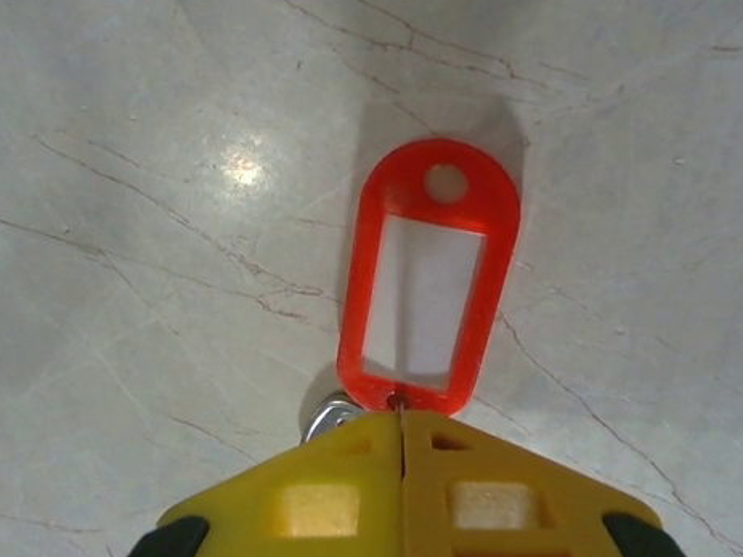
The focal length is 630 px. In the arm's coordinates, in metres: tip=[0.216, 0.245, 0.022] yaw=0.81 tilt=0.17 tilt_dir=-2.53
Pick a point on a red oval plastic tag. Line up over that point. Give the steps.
Red oval plastic tag: pixel (429, 289)
Spot straight below the gripper: (412, 398)
Error right in the picture ≈ 0.003 m
Error up in the picture ≈ 0.020 m
Picture right, in the arm's axes = (cos(yaw), sin(yaw)) = (cos(0.81), sin(0.81)) = (0.689, 0.724)
Picture up, in the arm's axes = (-sin(yaw), cos(yaw)) = (-0.724, 0.689)
Move = error right × picture right + error up × picture up = 0.003 × (0.689, 0.724) + 0.020 × (-0.724, 0.689) = (-0.012, 0.016) m
Target = tip + move = (0.216, 0.245) + (-0.012, 0.016) = (0.204, 0.261) m
Length of the move = √((-0.012)² + 0.016²) = 0.02000 m
Lined up before moving (within 0.02 m)? 0.02000 ≥ 0.02, so no
